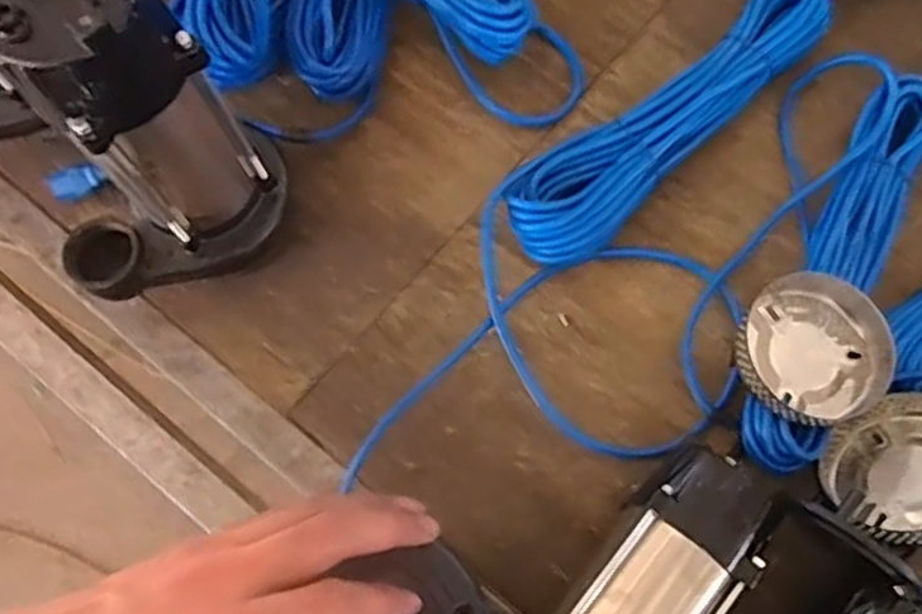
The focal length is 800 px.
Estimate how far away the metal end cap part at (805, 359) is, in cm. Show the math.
Opposite edges: (734, 349), (896, 349)
Real size ≈ 11.5 cm
Apparent size = 896 − 734 = 162 px
Distance from the camera = focal length × real size / apparent size = 800 × 11.5 / 162 = 56.8 cm
